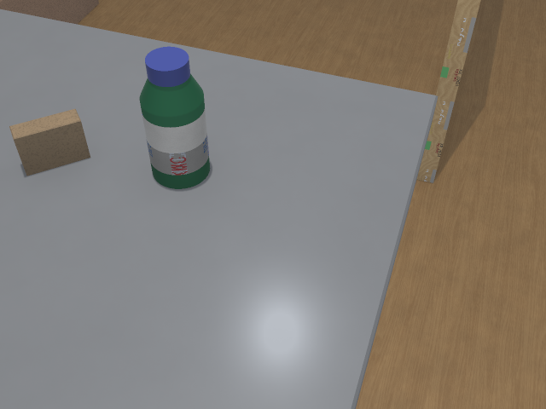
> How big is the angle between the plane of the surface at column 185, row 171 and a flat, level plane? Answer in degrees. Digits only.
89
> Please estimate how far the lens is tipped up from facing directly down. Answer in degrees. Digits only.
44
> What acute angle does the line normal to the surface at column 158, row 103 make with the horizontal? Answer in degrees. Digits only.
26
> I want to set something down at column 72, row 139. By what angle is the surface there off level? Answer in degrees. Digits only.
90
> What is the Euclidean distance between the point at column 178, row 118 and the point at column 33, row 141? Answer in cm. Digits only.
12
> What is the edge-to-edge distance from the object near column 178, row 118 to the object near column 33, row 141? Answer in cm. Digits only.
5
